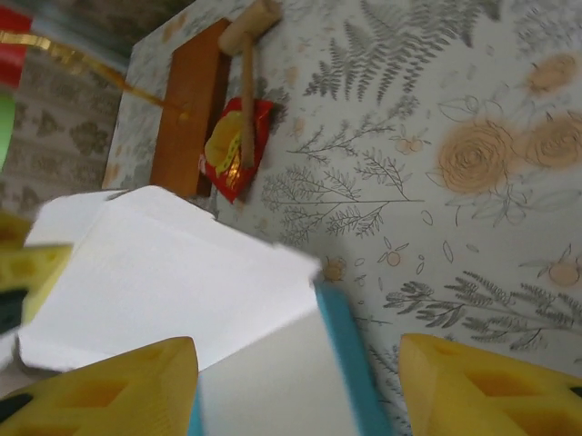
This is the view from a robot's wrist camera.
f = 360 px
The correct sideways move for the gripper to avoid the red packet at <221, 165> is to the right.
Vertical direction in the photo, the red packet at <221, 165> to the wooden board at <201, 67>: up.
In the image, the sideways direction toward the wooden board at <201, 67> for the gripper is left.
